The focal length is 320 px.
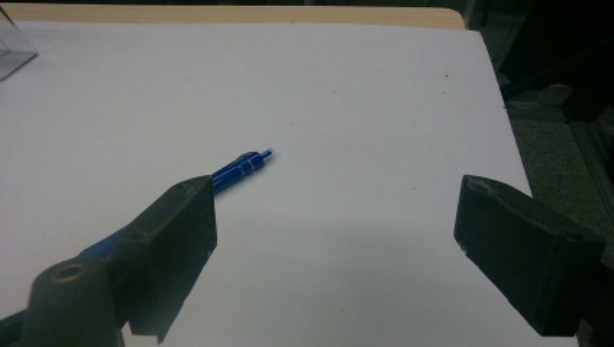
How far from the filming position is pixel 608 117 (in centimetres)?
102.4

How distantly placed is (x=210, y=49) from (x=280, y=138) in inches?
6.34

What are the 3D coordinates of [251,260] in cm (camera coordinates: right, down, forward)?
(-3.2, 5.1, 18.4)

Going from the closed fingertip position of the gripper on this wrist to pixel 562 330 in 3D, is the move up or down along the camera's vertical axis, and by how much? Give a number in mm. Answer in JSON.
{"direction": "down", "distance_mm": 26}

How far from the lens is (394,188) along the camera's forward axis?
0.682ft

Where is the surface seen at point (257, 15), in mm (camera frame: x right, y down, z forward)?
(-66, -215, 423)

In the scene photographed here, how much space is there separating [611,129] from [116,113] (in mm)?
1347

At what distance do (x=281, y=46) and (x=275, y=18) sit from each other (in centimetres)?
11.3

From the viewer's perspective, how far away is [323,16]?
406mm

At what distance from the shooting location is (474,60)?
0.952 ft

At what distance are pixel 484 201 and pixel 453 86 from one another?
21.9cm

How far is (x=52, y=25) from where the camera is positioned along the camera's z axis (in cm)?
40.9

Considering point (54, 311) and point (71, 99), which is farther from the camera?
point (71, 99)

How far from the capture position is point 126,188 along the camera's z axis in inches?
8.86

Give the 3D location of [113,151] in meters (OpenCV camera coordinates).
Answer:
(-0.154, -0.018, 0.250)

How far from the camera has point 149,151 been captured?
24.7 cm

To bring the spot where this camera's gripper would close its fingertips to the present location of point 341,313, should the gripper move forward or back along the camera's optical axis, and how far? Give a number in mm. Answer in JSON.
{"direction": "forward", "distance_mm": 50}

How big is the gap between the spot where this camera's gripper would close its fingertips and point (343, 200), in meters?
0.10

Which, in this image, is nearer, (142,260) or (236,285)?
(142,260)

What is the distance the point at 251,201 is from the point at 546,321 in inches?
6.62

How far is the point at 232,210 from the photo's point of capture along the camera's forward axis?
207 millimetres

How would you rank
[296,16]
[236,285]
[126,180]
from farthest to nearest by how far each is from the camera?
[296,16], [126,180], [236,285]

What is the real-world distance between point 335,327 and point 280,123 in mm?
157

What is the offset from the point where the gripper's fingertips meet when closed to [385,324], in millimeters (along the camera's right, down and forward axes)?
(31, 68, 45)

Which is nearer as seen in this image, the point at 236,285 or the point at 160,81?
the point at 236,285

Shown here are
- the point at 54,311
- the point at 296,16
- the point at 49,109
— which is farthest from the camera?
the point at 296,16

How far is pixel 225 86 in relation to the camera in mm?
293
